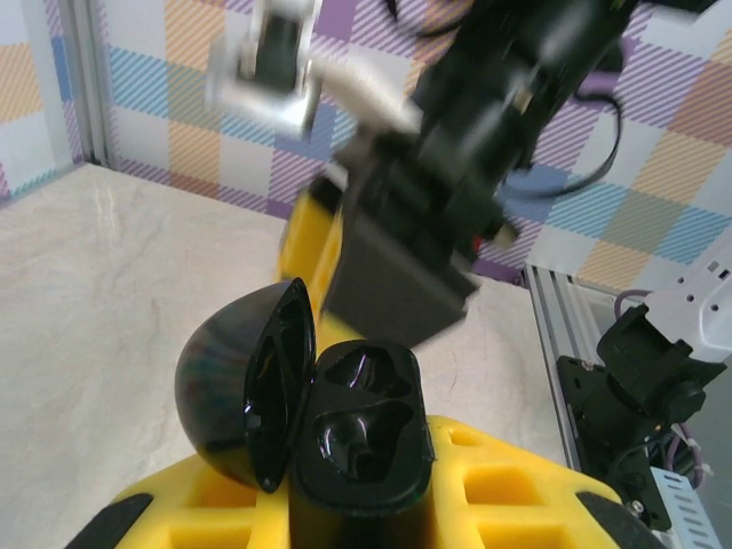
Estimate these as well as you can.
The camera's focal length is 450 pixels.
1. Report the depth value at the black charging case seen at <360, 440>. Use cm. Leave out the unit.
6.9
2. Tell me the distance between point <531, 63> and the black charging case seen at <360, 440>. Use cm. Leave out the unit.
16.4
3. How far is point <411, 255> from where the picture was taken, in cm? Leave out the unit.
16.0
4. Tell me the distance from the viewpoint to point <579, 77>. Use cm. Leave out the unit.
18.4
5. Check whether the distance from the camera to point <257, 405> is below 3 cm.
No
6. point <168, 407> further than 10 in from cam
Yes
